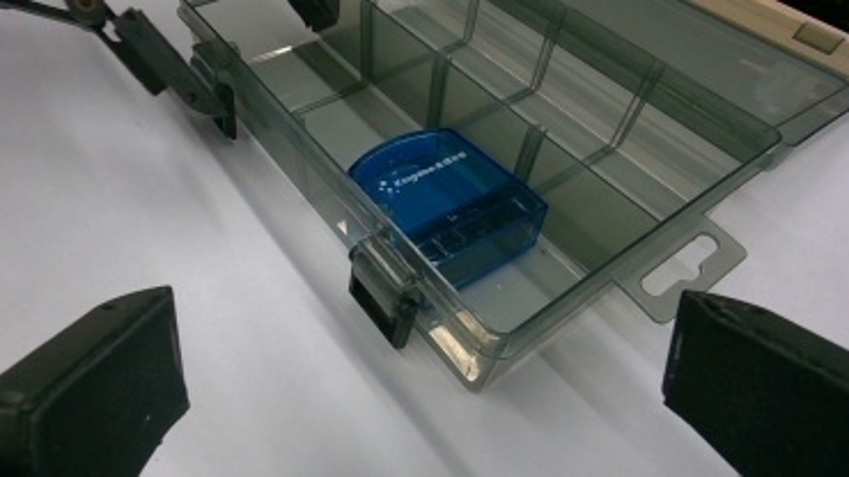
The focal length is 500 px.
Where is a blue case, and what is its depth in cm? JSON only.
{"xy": [460, 205], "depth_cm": 16.6}
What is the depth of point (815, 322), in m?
0.171
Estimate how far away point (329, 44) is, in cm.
25.1
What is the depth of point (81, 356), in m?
0.063
